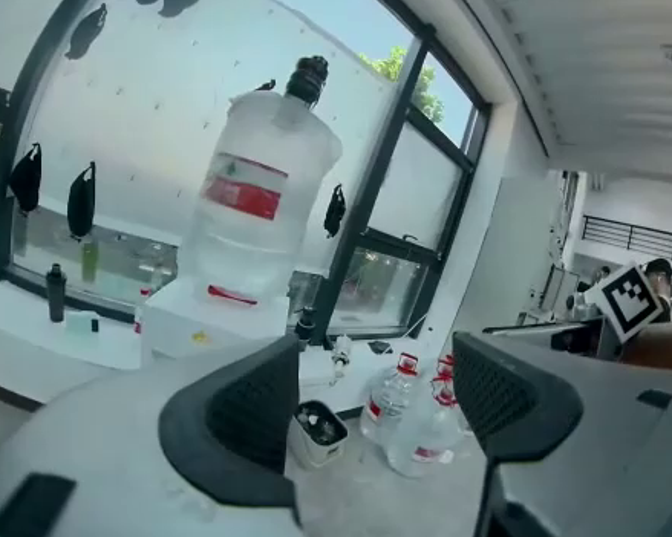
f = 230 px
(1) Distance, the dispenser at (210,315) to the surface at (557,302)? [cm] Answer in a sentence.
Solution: The dispenser at (210,315) and the surface at (557,302) sit about 245 centimetres from each other.
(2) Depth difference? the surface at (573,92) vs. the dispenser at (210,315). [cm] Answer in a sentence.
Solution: The front-to-back separation from the dispenser at (210,315) back to the surface at (573,92) is 49 centimetres.
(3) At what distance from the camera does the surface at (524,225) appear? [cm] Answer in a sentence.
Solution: The depth of the surface at (524,225) is 120 centimetres.
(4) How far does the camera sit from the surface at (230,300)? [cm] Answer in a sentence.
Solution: In this image, the depth of the surface at (230,300) is roughly 49 centimetres.
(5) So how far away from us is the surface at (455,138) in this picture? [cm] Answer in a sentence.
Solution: Measured from the camera, the surface at (455,138) is 147 centimetres away.
